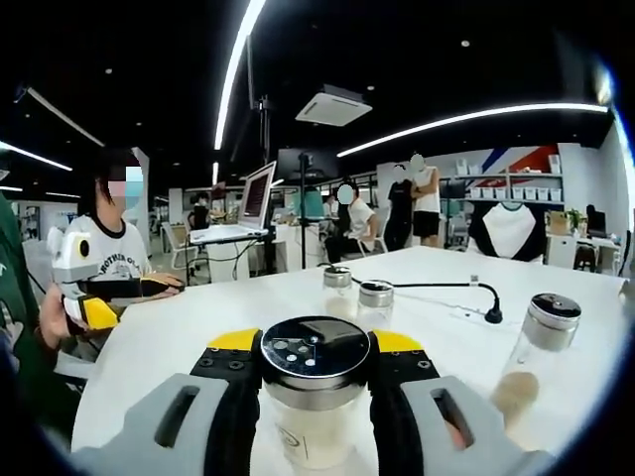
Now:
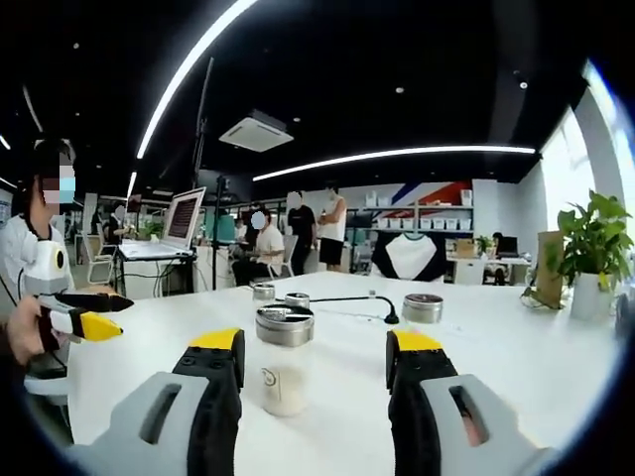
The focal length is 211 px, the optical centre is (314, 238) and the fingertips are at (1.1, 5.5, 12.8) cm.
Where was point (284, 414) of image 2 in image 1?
[314, 468]
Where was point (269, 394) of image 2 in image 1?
[294, 453]
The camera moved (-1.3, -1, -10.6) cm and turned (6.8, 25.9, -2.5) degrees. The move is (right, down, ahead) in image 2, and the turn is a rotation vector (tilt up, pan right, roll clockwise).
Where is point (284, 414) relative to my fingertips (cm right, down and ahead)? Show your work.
Same point in image 1: (314, 468)
Lens distortion: too large to triangulate
Depth by eye ≈ 15.8 cm
Right of the camera ≈ -3.1 cm
Down from the camera ≈ 18.0 cm
From the fingertips = (right, down, depth) - fingertips = (-3.1, 18.0, 15.8) - (1.1, 5.5, 12.8) = (-4.2, 12.5, 3.0) cm
Between the fingers? no
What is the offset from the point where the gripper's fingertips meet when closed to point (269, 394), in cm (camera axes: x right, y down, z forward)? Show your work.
Same point in image 1: (294, 453)
Lens distortion: too large to triangulate
Depth by eye ≈ 16.1 cm
Right of the camera ≈ -4.5 cm
Down from the camera ≈ 15.3 cm
From the fingertips = (right, down, depth) - fingertips = (-4.5, 15.3, 16.1) - (1.1, 5.5, 12.8) = (-5.6, 9.8, 3.3) cm
Between the fingers? no
